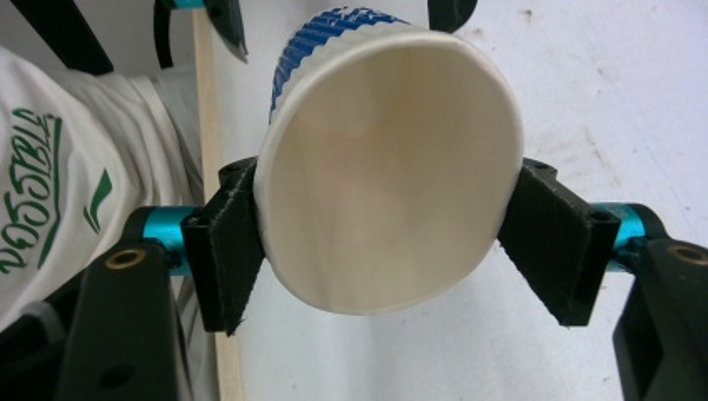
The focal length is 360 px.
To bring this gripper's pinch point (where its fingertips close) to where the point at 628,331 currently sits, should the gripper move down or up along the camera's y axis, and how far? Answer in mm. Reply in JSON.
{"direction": "down", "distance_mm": 18}

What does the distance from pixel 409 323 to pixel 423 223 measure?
0.325ft

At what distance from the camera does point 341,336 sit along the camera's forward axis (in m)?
0.210

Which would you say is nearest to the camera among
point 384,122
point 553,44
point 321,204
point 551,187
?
point 551,187

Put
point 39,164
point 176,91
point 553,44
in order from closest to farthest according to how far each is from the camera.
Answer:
point 39,164
point 553,44
point 176,91

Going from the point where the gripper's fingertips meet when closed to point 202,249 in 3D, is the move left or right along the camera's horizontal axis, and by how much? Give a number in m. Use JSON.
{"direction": "left", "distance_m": 0.040}

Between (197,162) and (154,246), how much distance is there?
1.002 feet

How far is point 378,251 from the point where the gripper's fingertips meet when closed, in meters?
0.025

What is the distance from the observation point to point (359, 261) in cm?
13.0

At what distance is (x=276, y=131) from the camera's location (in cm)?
8.0

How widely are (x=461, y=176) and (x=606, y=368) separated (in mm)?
172

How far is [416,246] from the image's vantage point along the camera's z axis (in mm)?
135

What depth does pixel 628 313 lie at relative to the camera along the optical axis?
0.073 meters

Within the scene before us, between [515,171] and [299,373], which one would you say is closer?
[515,171]

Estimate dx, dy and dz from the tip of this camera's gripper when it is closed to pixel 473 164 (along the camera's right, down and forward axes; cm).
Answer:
(3.0, -2.0, 0.6)

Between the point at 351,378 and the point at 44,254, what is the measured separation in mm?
222

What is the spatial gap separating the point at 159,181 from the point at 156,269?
271 mm

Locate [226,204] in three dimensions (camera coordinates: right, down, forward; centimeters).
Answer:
(-2.9, 0.1, 8.3)

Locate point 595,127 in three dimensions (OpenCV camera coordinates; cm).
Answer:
(17.7, -5.3, 26.2)

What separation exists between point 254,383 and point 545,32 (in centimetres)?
33.2

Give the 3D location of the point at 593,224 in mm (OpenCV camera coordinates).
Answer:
(51, 5, 76)

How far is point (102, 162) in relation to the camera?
0.279 m

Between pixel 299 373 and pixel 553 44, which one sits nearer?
pixel 299 373

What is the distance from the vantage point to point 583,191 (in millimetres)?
245

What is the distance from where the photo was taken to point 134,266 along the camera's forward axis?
2.70 inches

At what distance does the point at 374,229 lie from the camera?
0.142 m

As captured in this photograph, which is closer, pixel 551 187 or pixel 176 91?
pixel 551 187
